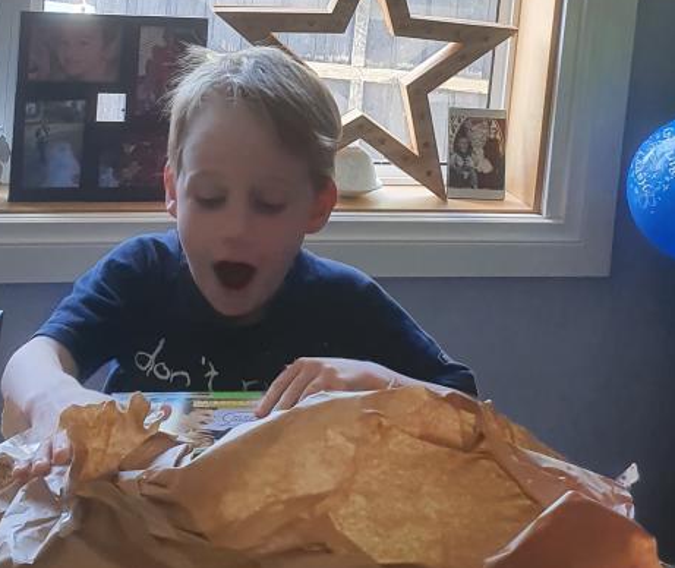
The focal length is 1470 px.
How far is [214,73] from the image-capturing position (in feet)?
4.58

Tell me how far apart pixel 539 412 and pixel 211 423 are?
146 centimetres

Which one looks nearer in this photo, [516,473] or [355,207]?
[516,473]

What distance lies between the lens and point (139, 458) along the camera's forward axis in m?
0.80

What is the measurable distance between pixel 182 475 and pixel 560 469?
216mm

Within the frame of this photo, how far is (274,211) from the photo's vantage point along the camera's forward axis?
53.6 inches

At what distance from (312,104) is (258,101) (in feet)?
0.20

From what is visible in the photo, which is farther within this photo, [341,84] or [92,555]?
[341,84]

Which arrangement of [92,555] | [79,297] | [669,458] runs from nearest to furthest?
[92,555] → [79,297] → [669,458]

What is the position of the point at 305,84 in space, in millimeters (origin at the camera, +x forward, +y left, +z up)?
(1402, 30, 189)

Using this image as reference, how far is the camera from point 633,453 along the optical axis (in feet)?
7.84

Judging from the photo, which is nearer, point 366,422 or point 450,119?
point 366,422

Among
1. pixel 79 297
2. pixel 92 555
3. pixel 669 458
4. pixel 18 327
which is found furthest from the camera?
pixel 669 458

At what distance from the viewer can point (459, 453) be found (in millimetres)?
833

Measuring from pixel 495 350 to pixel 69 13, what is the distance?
800 millimetres

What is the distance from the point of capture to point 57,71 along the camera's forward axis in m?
2.06

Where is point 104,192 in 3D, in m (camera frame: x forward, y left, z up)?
(2.10, 0.33, 0.13)

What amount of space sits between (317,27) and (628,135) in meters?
0.52

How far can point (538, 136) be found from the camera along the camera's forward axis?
7.48ft

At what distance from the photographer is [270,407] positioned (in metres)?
0.98

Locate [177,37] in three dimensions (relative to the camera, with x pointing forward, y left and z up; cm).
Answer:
(210, 22, 35)

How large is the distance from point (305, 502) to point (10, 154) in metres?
1.38

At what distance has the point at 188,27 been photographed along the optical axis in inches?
82.8
